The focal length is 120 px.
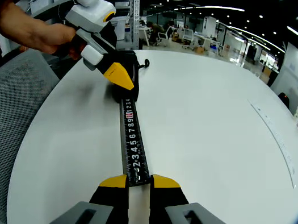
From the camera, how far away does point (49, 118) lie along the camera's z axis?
0.17 m

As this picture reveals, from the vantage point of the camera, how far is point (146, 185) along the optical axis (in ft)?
0.37

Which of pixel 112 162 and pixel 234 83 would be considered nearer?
pixel 112 162

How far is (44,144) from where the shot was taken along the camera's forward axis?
132mm

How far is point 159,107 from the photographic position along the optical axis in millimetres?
219

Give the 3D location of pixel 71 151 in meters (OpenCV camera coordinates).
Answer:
(-0.106, 0.054, 0.134)

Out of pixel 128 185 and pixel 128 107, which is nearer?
pixel 128 185

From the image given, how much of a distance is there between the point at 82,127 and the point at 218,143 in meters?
0.22

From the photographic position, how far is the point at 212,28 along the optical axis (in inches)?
149.22

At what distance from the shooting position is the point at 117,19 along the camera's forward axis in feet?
2.58

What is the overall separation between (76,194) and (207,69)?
52.3 cm

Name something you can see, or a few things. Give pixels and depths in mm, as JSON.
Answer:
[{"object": "blade", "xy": [132, 142], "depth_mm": 140}]

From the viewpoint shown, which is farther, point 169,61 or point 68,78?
point 169,61

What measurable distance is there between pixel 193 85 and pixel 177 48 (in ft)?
12.95

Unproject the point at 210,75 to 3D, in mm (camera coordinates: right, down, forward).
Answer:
(218, -128, 373)

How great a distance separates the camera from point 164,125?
186 millimetres

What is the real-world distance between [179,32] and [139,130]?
486.0 cm

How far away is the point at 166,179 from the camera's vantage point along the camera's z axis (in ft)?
0.30
